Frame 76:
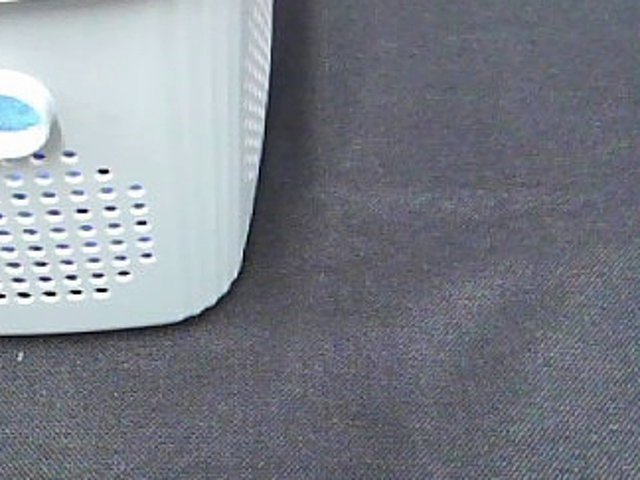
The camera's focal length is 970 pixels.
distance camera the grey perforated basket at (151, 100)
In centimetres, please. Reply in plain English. The depth of the grey perforated basket at (151, 100) is 31.4 centimeters.
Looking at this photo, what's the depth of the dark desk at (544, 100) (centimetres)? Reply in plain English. The range from the camera to the dark desk at (544, 100) is 52.9 centimeters.
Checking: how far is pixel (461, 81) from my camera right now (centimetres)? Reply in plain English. The image puts pixel (461, 81) at a depth of 53.7 centimeters.
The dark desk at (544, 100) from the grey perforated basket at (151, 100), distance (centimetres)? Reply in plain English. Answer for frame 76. The distance separating the dark desk at (544, 100) and the grey perforated basket at (151, 100) is roughly 27.9 centimeters.
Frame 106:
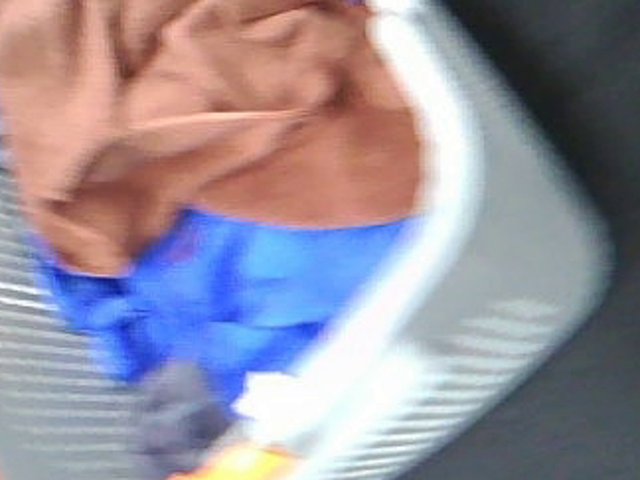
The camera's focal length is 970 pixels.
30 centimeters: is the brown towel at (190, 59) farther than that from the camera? yes
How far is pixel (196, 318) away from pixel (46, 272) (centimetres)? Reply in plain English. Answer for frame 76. Measured in 3D, the distance from pixel (196, 318) to pixel (46, 272) is 7.7 centimeters.
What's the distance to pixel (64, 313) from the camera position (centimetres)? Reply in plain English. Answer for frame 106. Pixel (64, 313) is at a depth of 51.9 centimeters.
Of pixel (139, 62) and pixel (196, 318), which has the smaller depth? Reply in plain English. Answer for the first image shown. Comparing pixel (139, 62) with pixel (196, 318), the nearer to the camera is pixel (139, 62).
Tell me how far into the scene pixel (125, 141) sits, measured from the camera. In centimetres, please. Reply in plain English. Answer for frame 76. The range from the camera to pixel (125, 141) is 32.5 centimeters.
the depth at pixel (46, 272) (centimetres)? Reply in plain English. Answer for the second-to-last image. From the lens, pixel (46, 272) is about 37.6 centimeters away.
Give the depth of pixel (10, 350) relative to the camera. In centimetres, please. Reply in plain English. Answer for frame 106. As far as I can tell, pixel (10, 350) is 47.0 centimeters from the camera.
